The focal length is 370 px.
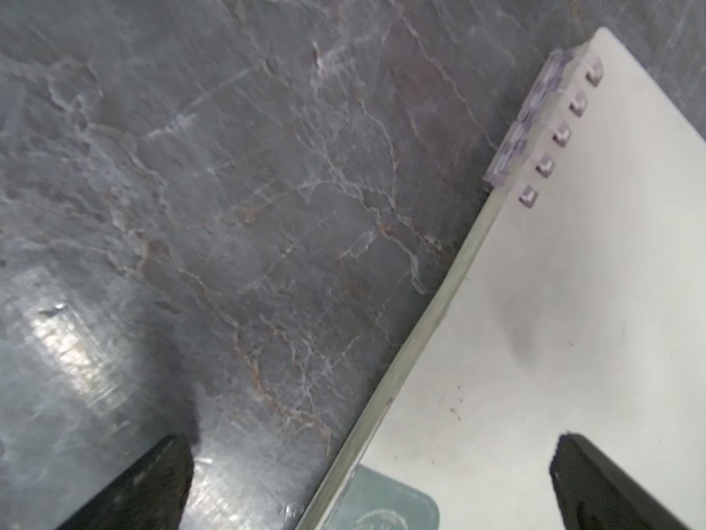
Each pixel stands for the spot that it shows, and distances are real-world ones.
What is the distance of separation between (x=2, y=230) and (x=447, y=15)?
0.400 ft

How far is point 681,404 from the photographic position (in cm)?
13.6

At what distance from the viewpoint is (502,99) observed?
11.0 centimetres

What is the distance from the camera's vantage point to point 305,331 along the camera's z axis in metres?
0.107

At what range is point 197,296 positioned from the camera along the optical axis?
0.099 meters

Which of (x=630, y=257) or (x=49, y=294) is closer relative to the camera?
(x=49, y=294)

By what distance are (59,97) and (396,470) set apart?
0.405 feet

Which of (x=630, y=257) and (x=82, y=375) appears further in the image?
(x=630, y=257)

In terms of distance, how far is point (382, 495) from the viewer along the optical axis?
0.111 meters

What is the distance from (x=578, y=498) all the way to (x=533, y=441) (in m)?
0.035

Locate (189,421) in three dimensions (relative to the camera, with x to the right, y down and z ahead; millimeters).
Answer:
(-44, 39, 104)

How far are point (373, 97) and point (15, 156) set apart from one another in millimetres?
85

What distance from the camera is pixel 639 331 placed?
124mm

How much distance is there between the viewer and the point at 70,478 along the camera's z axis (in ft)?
0.324

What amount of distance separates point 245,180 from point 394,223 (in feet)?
0.139

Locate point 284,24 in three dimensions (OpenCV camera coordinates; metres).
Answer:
(-0.017, -0.057, 0.092)

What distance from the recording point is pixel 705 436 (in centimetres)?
14.2

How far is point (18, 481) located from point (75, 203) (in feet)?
0.217

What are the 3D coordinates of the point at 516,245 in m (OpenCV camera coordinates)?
(0.048, -0.006, 0.107)

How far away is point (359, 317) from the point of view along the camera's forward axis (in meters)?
0.111
